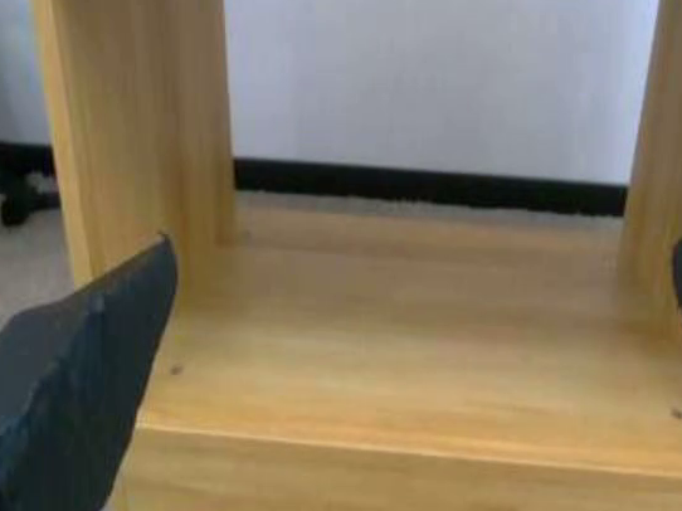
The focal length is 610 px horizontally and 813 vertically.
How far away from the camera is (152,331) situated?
0.112 m

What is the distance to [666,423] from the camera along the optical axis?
1.781ft

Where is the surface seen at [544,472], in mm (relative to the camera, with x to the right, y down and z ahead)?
(174, 140, 512)

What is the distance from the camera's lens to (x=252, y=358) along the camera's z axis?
0.628m

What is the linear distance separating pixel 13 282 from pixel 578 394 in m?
0.803

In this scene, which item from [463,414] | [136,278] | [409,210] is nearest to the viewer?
[136,278]

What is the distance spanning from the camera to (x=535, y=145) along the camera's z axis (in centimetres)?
107.8

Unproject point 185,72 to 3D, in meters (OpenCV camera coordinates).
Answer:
(-0.172, -0.153, 0.691)

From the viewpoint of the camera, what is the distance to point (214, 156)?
31.22 inches

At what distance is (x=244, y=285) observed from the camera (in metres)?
0.734

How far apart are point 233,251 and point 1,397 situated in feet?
2.385

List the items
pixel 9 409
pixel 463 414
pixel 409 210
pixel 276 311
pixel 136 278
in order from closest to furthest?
1. pixel 9 409
2. pixel 136 278
3. pixel 463 414
4. pixel 276 311
5. pixel 409 210

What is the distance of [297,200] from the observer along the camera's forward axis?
1.130 meters

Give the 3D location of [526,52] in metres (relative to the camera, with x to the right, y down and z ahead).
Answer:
(0.319, -0.262, 1.032)

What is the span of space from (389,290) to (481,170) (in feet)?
1.498

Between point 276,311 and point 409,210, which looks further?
point 409,210

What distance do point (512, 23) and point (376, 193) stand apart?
327 millimetres

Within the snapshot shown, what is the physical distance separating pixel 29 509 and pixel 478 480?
491mm

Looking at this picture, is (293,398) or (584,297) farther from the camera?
(584,297)

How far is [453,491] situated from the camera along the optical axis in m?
0.531

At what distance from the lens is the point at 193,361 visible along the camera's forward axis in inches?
24.64

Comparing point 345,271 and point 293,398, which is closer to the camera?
point 293,398

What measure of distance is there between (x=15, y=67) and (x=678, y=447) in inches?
45.67
